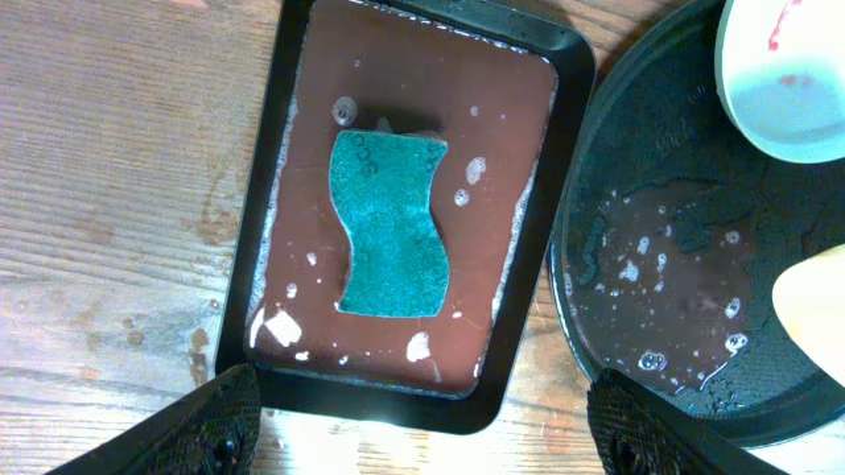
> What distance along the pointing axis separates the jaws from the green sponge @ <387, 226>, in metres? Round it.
Still 0.17 metres.
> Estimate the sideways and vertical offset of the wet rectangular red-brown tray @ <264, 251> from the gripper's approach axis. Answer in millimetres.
Move 107 millimetres to the left and 61 millimetres down.
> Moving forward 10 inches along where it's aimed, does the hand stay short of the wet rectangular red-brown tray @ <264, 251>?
no
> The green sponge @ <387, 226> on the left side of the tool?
yes
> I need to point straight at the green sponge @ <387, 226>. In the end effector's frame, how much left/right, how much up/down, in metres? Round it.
The alignment correction needed for the green sponge @ <387, 226> in gripper coordinates is 0.02 metres to the left and 0.04 metres down.
